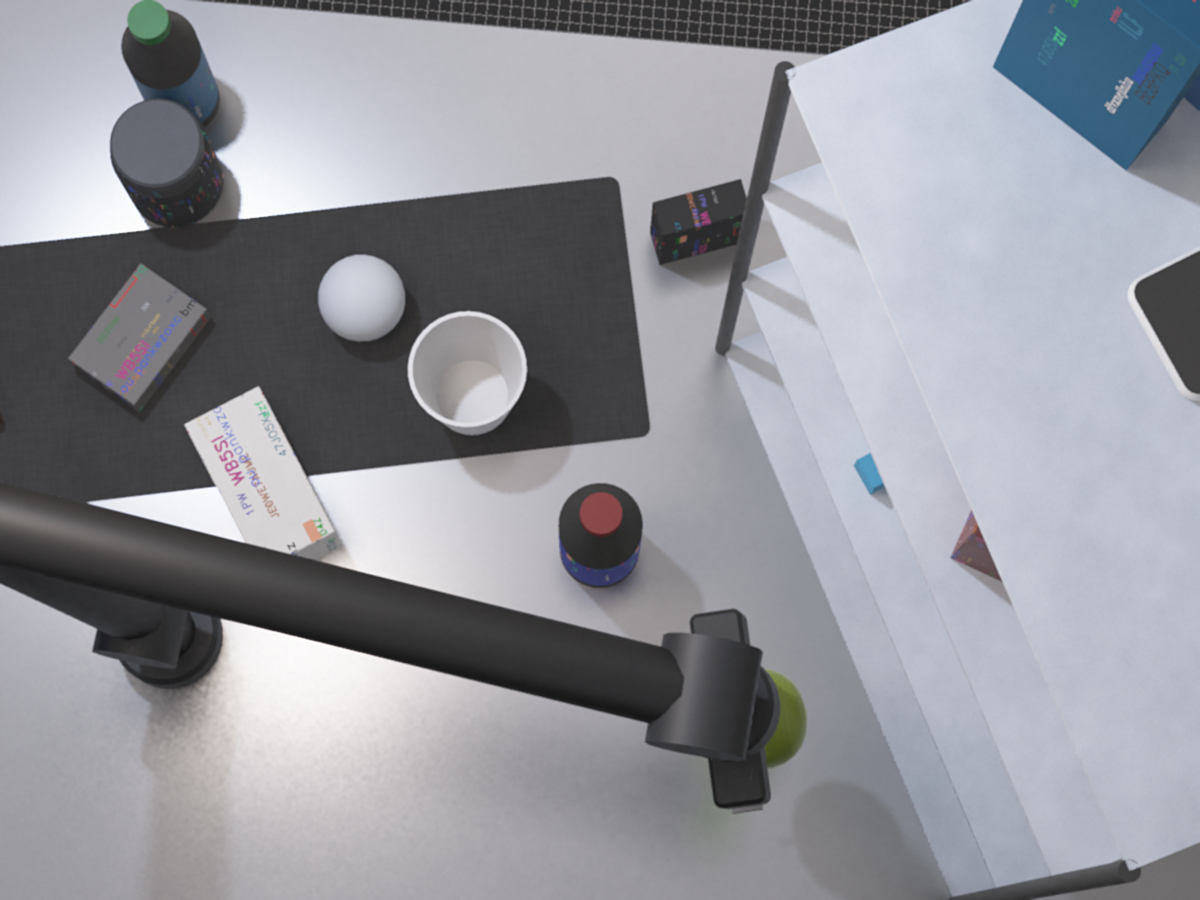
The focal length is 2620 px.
The photo places the box located at (697, 221) at a depth of 199 cm.
The cup located at (467, 371) has a depth from the camera of 204 cm.
Seen from the camera, the bottle located at (169, 60) lies at a depth of 195 cm.
